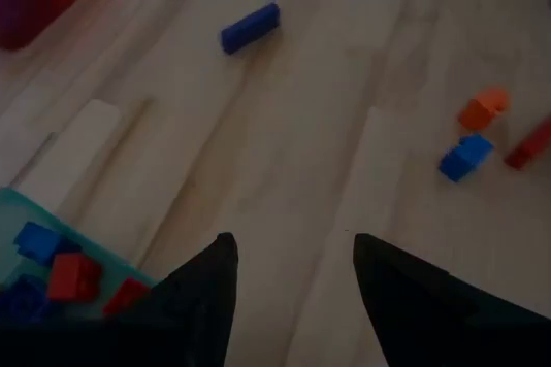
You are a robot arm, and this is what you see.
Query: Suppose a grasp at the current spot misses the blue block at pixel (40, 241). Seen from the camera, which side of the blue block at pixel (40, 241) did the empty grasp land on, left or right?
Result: Right
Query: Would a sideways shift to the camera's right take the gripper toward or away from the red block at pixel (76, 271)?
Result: Away from
